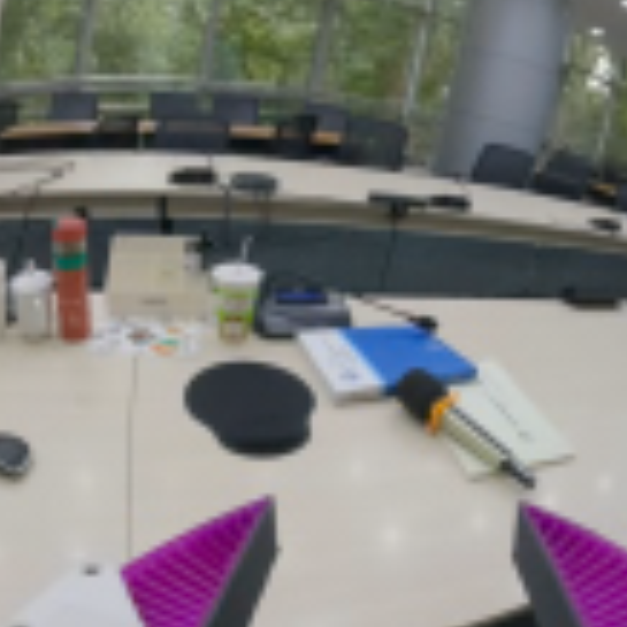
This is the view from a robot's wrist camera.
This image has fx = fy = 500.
Could you estimate how much farther the spot at (411, 2) is from the camera than the spot at (537, 14), in metres? -> 1.68m
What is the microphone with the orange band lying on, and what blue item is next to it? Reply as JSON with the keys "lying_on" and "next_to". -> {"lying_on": "pale paper or envelope", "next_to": "blue and white booklet"}
What's the as-the-crow-flies distance from the spot at (572, 261) to the small dark mouse at (2, 451), in metres? -> 3.24m
Estimate the camera's range to the spot at (371, 330). Measure in metres. -> 1.02m
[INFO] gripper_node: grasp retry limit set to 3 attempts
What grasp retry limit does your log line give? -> The log gives a grasp retry limit of 3 attempts.
The small dark mouse at (2, 451) vs the pale table at (618, 417), which is nearer the lens? -> The small dark mouse
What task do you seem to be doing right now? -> Unclear; perhaps tabletop object handling, with nothing visibly grasped.
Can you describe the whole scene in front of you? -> I'm looking over a pale table in what looks like a meeting room, with more tables and dark chairs behind it and large windows showing greenery outside. On the table are a red bottle, a cup with a straw, a box, a black mouse pad, a microphone and some papers. The purple, ridged fingers of my gripper are at the bottom of the view.
